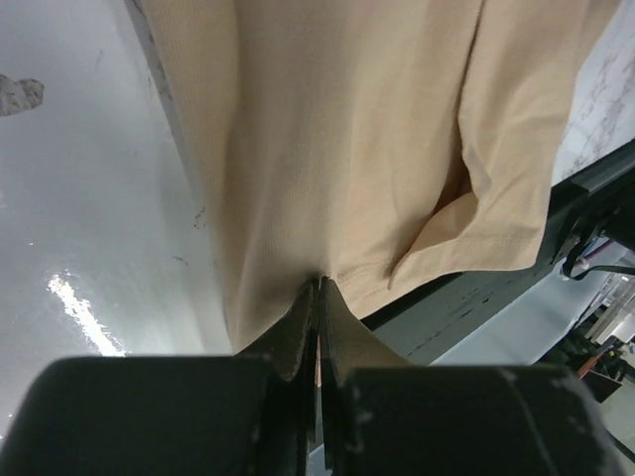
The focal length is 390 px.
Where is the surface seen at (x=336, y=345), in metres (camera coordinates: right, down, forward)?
(0.003, 0.023, 0.084)

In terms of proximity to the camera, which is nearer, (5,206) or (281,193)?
(5,206)

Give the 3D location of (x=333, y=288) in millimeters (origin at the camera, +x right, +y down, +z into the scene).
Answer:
(4, 17, 132)

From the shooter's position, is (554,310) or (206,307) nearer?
(206,307)

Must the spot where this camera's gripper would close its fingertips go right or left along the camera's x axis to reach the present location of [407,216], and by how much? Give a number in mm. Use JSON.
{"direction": "right", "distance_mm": 43}

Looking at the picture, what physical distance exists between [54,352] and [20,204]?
53mm

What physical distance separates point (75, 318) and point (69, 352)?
1.5 cm

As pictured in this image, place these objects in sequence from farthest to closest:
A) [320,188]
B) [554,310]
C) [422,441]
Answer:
1. [554,310]
2. [320,188]
3. [422,441]

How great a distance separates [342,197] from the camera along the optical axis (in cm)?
13.5

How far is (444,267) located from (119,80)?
0.19 metres

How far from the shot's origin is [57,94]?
0.08m

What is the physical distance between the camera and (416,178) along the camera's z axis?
0.584 ft

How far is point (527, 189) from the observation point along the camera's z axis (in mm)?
212

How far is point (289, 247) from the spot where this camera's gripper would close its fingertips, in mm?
26

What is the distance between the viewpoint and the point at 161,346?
0.474 feet

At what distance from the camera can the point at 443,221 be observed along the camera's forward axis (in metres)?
0.20

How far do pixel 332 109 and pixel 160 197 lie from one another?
0.182 ft

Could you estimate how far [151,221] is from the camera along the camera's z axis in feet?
0.37

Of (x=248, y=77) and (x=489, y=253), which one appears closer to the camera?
(x=248, y=77)

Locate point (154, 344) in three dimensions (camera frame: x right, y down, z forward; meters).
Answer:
(-0.062, 0.039, 0.142)

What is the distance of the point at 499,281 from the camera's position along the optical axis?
340 mm

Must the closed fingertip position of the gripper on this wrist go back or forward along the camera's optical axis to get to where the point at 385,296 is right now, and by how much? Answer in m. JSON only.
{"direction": "forward", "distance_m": 0.072}

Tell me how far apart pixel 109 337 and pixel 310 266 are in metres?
0.07

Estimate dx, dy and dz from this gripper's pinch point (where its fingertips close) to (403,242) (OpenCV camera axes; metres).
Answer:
(0.043, -0.017, 0.051)

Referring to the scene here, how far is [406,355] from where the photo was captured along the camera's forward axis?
30.3cm

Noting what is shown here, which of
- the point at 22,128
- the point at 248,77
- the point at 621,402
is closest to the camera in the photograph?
the point at 22,128

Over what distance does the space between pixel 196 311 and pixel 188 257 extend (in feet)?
0.09
